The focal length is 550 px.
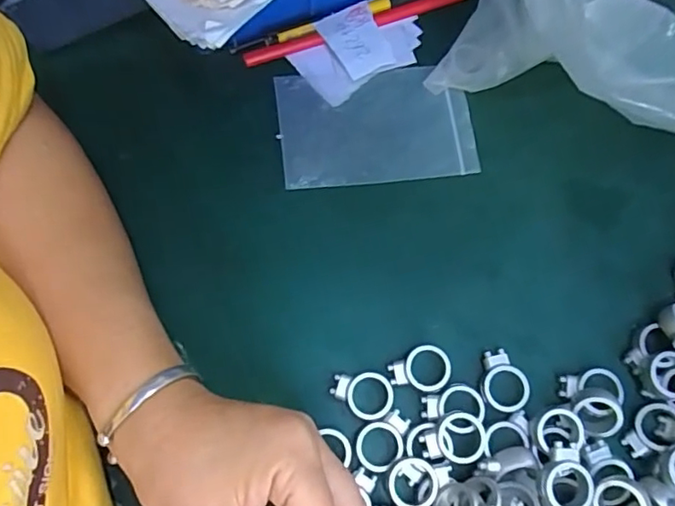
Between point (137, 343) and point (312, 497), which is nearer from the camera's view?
point (312, 497)

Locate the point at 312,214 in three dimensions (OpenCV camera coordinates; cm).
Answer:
(-1.5, -2.4, 34.8)

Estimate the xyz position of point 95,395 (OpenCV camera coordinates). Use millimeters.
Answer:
(-104, 62, 240)

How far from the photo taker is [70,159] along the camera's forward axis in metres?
0.292

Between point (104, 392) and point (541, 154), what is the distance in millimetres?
285

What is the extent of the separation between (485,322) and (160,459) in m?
0.192

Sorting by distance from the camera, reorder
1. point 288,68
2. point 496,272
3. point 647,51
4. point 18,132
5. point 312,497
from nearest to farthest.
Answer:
1. point 312,497
2. point 647,51
3. point 18,132
4. point 496,272
5. point 288,68

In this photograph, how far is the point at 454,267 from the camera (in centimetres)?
33.4

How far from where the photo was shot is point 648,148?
0.348m

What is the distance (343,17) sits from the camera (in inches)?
14.57

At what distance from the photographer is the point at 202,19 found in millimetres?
263

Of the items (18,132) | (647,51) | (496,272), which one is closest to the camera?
(647,51)

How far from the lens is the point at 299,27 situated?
368 mm

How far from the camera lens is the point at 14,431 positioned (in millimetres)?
210

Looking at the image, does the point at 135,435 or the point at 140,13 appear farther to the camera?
the point at 140,13

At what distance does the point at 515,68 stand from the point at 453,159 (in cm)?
6.4

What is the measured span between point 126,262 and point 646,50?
0.889 ft

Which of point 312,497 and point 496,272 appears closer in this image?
point 312,497

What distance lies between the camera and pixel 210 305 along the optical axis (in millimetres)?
334

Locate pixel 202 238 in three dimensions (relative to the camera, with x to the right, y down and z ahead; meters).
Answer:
(-0.083, -0.009, 0.343)

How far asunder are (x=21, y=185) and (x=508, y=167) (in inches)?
10.77

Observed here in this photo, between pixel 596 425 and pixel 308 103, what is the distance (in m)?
0.257

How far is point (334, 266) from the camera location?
1.112 feet
